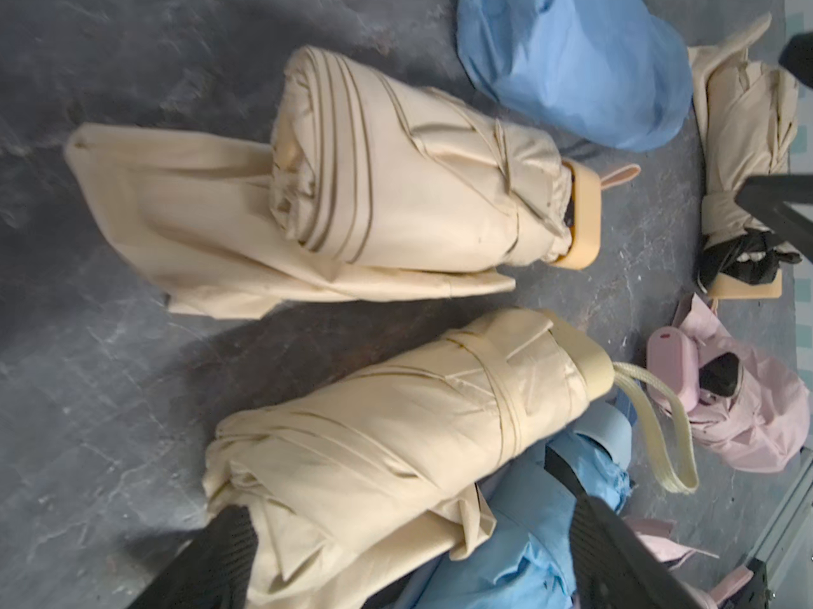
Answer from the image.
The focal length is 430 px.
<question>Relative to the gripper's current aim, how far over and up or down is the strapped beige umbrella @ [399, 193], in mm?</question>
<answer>left 2, up 51</answer>
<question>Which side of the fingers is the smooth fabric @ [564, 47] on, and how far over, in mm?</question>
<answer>right 68</answer>
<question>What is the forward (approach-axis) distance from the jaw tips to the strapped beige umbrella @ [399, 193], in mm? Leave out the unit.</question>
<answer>75</answer>
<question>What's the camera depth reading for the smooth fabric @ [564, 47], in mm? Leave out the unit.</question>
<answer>184</answer>
